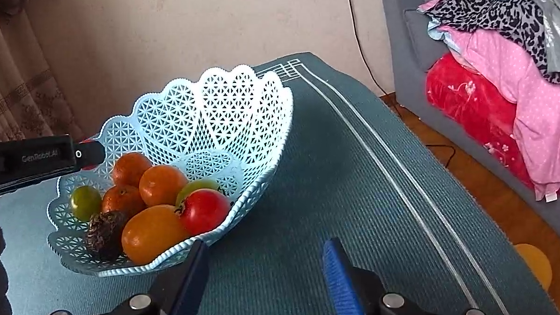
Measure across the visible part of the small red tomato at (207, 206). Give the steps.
Physical size ≈ 2.9 cm
Edges: (184, 226), (222, 194)
Size in pixels = √((222 - 184)² + (226 - 194)²) = 50 px
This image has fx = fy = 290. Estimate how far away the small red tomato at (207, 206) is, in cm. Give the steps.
Distance from the camera = focal length · physical size / size in pixels = 290 · 2.9 / 50 = 16.8 cm
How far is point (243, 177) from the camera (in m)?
0.227
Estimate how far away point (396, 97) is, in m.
1.567
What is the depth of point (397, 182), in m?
0.188
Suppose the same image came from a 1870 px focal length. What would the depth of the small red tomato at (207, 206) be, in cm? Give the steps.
Distance from the camera = focal length · physical size / size in pixels = 1870 · 2.9 / 50 = 108.5 cm
